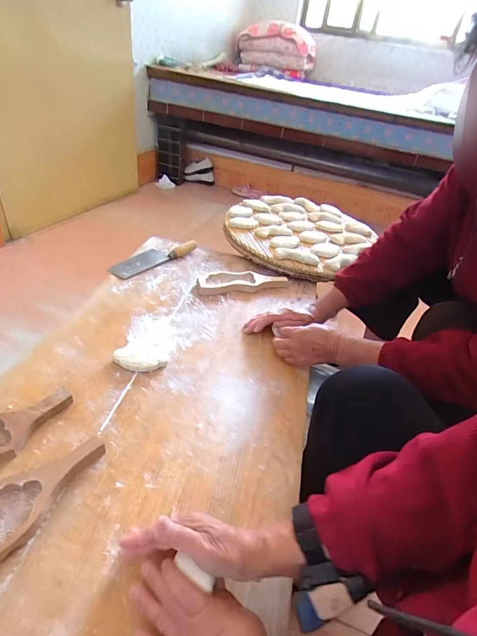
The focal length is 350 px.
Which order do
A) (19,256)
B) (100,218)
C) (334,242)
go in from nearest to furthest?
(334,242) → (19,256) → (100,218)

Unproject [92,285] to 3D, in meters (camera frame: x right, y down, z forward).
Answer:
(-0.616, -0.135, 1.472)

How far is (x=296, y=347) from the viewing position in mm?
684

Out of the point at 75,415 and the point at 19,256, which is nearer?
the point at 75,415

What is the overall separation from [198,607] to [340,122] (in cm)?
220.5

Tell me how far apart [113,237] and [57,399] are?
1.407 meters

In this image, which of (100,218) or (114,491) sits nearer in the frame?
(114,491)

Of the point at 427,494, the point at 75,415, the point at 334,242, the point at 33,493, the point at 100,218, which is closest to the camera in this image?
the point at 427,494

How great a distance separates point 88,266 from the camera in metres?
1.579

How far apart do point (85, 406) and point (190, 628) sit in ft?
1.167

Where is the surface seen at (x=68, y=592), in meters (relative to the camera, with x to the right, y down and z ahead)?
(-0.189, 0.304, 0.387)

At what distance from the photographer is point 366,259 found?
77.9 centimetres

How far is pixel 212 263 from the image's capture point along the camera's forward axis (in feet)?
3.396

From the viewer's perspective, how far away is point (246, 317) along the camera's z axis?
82.9 centimetres

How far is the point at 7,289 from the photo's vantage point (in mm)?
1284

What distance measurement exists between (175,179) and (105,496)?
7.758 feet

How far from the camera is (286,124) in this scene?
2022mm

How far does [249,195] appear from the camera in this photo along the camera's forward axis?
253.5 cm

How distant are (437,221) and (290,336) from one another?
38.8 centimetres

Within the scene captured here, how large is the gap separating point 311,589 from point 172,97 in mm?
2516

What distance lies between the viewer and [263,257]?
3.332 feet

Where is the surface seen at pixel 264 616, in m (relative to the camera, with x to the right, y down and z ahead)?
(0.029, 0.331, 0.388)

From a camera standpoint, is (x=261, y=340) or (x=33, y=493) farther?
(x=261, y=340)
